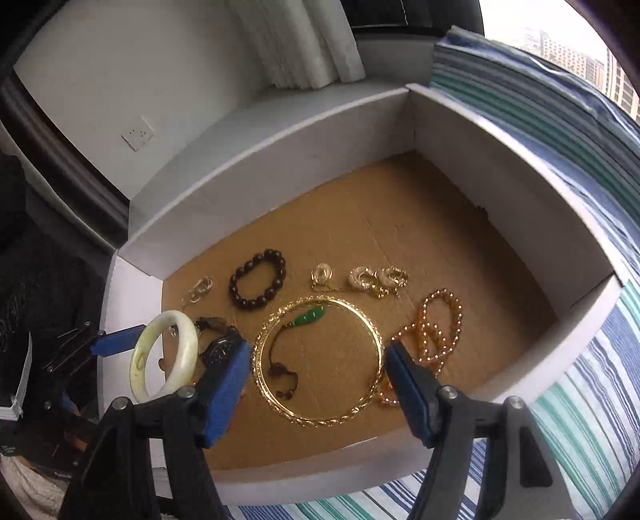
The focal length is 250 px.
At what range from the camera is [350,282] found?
23.9 cm

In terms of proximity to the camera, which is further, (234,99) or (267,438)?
(234,99)

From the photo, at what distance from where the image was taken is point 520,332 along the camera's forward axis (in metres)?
0.161

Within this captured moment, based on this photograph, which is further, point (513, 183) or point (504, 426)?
point (513, 183)

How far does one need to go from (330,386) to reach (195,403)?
149 millimetres

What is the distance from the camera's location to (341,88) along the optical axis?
0.483 meters

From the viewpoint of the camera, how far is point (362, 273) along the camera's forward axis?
0.779 ft

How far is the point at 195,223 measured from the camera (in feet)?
0.934

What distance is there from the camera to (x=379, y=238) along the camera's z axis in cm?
25.1

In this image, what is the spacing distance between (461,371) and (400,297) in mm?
88

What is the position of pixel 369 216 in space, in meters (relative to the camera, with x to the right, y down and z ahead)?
(0.056, -0.065, 0.268)

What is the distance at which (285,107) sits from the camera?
516mm

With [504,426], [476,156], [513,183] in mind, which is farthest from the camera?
[476,156]

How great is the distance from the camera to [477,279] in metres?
0.197

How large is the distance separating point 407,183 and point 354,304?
0.166 m

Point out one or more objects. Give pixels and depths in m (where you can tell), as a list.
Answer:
- cardboard-floored white box (279, 135): 0.238 m
- striped bed (579, 419)
- gold bangle (319, 360)
- dark booklets (15, 384)

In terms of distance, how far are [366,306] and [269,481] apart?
0.546 feet

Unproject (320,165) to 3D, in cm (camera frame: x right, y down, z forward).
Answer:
(0.2, -13.4, 28.3)
